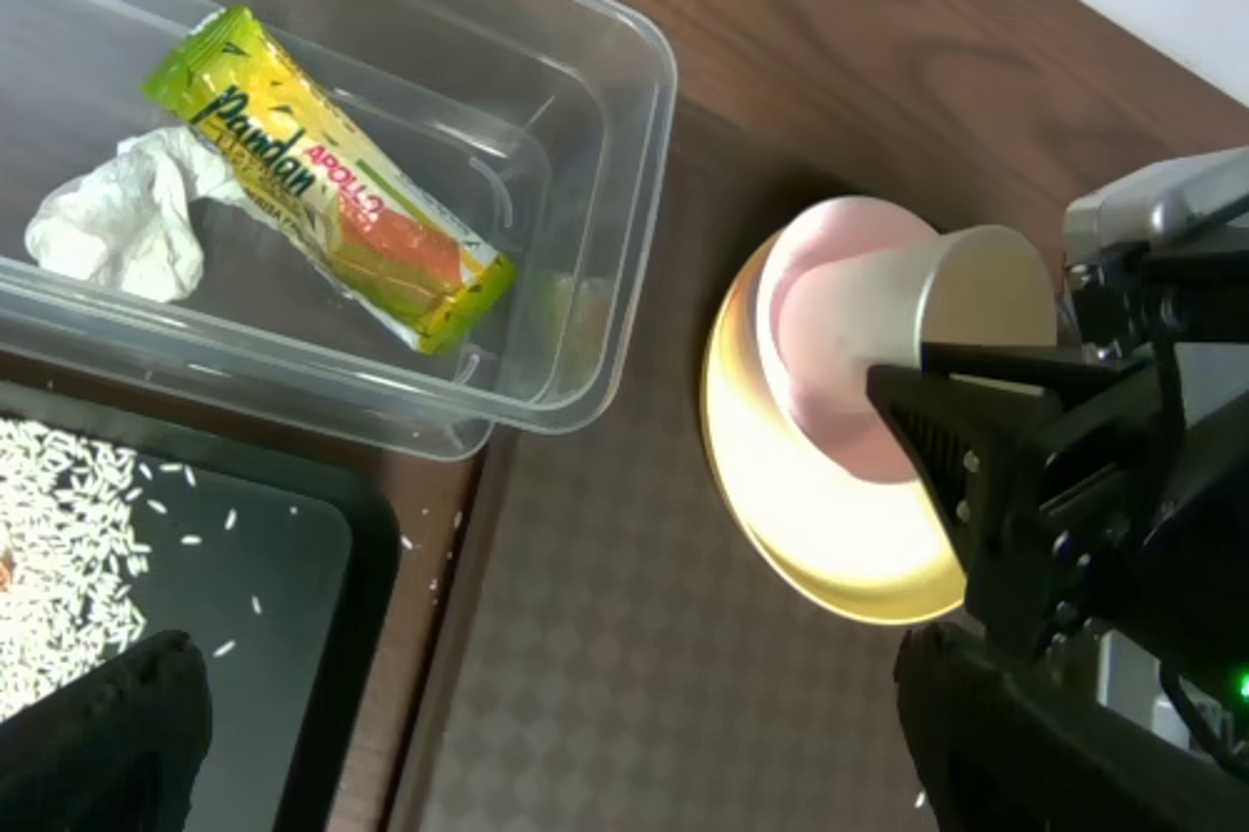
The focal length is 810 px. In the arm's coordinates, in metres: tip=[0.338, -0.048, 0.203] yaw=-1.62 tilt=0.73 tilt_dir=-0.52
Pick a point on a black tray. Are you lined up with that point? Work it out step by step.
Black tray: pixel (306, 555)
Going straight down, the gripper lands at: (320, 576)
Offset right in the picture ~ -0.005 m
Offset up in the picture ~ 0.007 m
Picture right, in the arm's axes = (cos(yaw), sin(yaw)) = (cos(-1.62), sin(-1.62)) = (-0.049, -0.999)
Picture up, in the arm's axes = (-sin(yaw), cos(yaw)) = (0.999, -0.049)
Move = offset right * picture right + offset up * picture up = -0.005 * (-0.049, -0.999) + 0.007 * (0.999, -0.049) = (0.007, 0.005) m
Target = tip + move = (0.338, -0.048) + (0.007, 0.005) = (0.345, -0.043) m
Distance to move = sqrt(0.007**2 + 0.005**2) = 0.009 m
Lined up (within 0.02 m)? 0.009 < 0.02, so yes
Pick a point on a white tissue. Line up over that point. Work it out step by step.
White tissue: pixel (111, 236)
Going straight down, the gripper lands at: (320, 576)
Offset right in the picture ~ -0.073 m
Offset up in the picture ~ 0.104 m
Picture right, in the arm's axes = (cos(yaw), sin(yaw)) = (cos(-1.62), sin(-1.62)) = (-0.049, -0.999)
Picture up, in the arm's axes = (-sin(yaw), cos(yaw)) = (0.999, -0.049)
Move = offset right * picture right + offset up * picture up = -0.073 * (-0.049, -0.999) + 0.104 * (0.999, -0.049) = (0.107, 0.068) m
Target = tip + move = (0.338, -0.048) + (0.107, 0.068) = (0.445, 0.020) m
Distance to move = sqrt(0.107**2 + 0.068**2) = 0.127 m
Lined up before the move (within 0.02 m)? 0.127 >= 0.02, so no
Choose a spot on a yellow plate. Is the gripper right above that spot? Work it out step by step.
Yellow plate: pixel (850, 535)
Going straight down, the gripper lands at: (320, 576)
Offset right in the picture ~ 0.232 m
Offset up in the picture ~ 0.015 m
Picture right, in the arm's axes = (cos(yaw), sin(yaw)) = (cos(-1.62), sin(-1.62)) = (-0.049, -0.999)
Picture up, in the arm's axes = (-sin(yaw), cos(yaw)) = (0.999, -0.049)
Move = offset right * picture right + offset up * picture up = 0.232 * (-0.049, -0.999) + 0.015 * (0.999, -0.049) = (0.004, -0.233) m
Target = tip + move = (0.338, -0.048) + (0.004, -0.233) = (0.342, -0.281) m
Distance to move = sqrt(0.004**2 + (-0.233)**2) = 0.233 m
Lined up (within 0.02 m)? 0.233 >= 0.02, so no
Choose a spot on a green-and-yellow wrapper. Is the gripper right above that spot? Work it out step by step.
Green-and-yellow wrapper: pixel (333, 193)
Going straight down, the gripper lands at: (320, 576)
Offset right in the picture ~ -0.006 m
Offset up in the picture ~ 0.134 m
Picture right, in the arm's axes = (cos(yaw), sin(yaw)) = (cos(-1.62), sin(-1.62)) = (-0.049, -0.999)
Picture up, in the arm's axes = (-sin(yaw), cos(yaw)) = (0.999, -0.049)
Move = offset right * picture right + offset up * picture up = -0.006 * (-0.049, -0.999) + 0.134 * (0.999, -0.049) = (0.134, -0.001) m
Target = tip + move = (0.338, -0.048) + (0.134, -0.001) = (0.472, -0.049) m
Distance to move = sqrt(0.134**2 + (-0.001)**2) = 0.134 m
Lined up (within 0.02 m)? 0.134 >= 0.02, so no
